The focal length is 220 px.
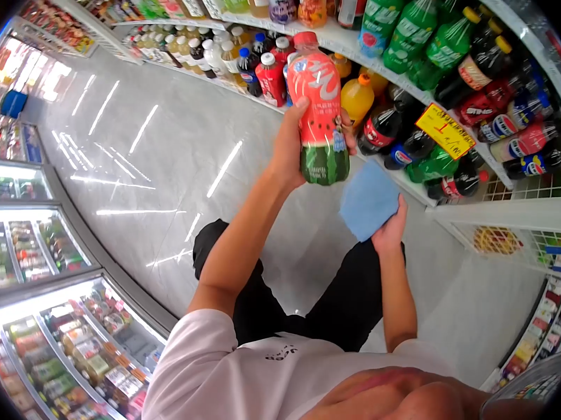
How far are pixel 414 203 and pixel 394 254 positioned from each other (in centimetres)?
49.6

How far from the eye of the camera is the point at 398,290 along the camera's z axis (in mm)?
403

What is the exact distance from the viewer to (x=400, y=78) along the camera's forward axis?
0.33 meters

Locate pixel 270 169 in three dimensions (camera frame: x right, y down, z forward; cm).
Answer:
(-1.4, -5.7, 29.8)

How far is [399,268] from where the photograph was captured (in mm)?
410

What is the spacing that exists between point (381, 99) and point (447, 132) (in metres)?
0.23

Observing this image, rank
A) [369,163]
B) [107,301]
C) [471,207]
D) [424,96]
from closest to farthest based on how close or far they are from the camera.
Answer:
[424,96]
[369,163]
[471,207]
[107,301]

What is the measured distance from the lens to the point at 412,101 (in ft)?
1.64

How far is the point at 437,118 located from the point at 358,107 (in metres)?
0.23

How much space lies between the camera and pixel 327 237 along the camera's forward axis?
88.8 cm

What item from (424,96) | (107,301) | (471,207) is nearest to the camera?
(424,96)

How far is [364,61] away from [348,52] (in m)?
0.04

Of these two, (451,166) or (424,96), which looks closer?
(424,96)

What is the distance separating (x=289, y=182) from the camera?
309mm

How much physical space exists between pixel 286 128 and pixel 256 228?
0.15 m

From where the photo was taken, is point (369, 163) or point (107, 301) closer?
point (369, 163)

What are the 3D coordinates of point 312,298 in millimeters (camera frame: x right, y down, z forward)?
(141, 394, 894)

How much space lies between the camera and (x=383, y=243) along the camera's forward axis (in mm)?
437

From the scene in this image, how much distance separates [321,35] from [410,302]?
62.8cm

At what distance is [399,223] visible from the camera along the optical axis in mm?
417

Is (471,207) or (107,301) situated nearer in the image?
(471,207)

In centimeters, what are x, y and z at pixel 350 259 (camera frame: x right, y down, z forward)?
(19.3, 13.6, 56.4)

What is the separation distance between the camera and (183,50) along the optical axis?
62.5 cm
